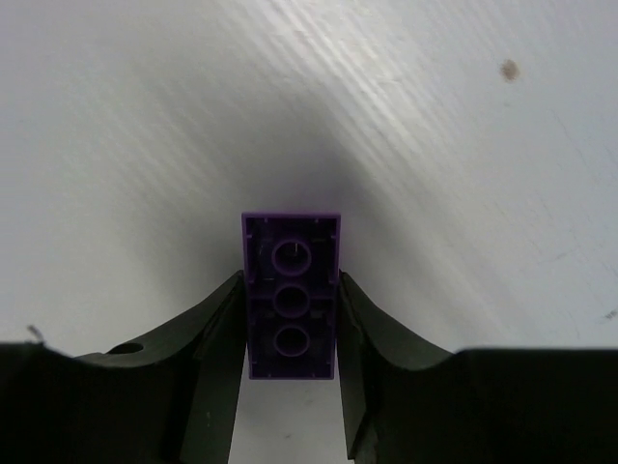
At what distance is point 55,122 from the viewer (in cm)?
13.5

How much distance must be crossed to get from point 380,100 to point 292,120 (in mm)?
32

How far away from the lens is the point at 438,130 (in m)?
0.14

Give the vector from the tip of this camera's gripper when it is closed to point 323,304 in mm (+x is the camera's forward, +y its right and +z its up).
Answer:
(-16, 11, -7)

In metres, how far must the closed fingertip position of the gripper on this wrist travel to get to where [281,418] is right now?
0.07

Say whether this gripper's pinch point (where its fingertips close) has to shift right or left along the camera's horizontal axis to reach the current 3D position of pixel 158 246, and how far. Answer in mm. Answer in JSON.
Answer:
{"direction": "left", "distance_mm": 54}

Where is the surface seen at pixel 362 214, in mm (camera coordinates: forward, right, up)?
(146, 20, 9)

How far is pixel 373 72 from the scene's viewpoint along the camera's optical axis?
130 millimetres

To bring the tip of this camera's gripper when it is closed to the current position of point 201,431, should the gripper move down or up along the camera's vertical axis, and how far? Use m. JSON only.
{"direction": "down", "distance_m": 0.024}

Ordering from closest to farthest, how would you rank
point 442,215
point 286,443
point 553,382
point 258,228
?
1. point 553,382
2. point 258,228
3. point 442,215
4. point 286,443

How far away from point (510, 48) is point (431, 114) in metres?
0.03

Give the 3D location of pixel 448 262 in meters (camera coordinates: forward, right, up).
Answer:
(0.153, 0.056, -0.010)

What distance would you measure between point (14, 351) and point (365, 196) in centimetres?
12.3

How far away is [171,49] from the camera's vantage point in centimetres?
12.8

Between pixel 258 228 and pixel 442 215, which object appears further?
pixel 442 215

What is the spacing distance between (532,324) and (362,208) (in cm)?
9.2

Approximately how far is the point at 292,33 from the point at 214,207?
0.07m

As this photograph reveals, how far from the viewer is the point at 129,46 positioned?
12.7 centimetres

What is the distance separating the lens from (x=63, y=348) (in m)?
0.17

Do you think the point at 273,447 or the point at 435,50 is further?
the point at 273,447

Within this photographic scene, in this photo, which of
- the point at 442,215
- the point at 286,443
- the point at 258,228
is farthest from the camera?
the point at 286,443

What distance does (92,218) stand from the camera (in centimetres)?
14.7

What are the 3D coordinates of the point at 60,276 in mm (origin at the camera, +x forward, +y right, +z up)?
(155, -103, -16)

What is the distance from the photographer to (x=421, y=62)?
0.423 ft

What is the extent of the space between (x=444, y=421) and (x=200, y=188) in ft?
0.40

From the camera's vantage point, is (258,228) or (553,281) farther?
(553,281)

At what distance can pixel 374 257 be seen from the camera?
0.498 ft
